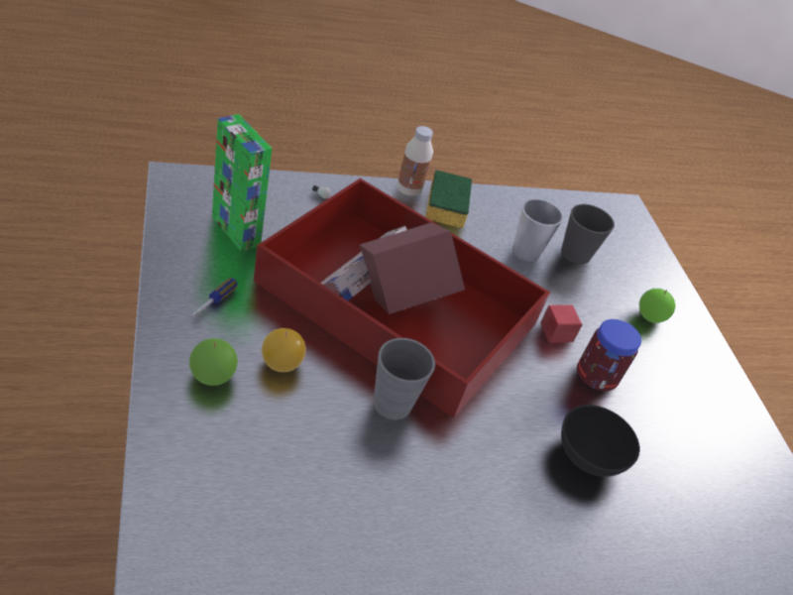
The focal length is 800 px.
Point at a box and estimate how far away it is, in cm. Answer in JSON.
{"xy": [240, 181], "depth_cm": 121.9}
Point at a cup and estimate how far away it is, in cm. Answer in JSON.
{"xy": [404, 366], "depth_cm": 112.4}
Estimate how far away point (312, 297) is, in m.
1.19
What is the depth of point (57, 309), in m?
1.93
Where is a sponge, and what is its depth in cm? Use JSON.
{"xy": [449, 198], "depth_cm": 145.2}
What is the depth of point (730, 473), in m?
1.17
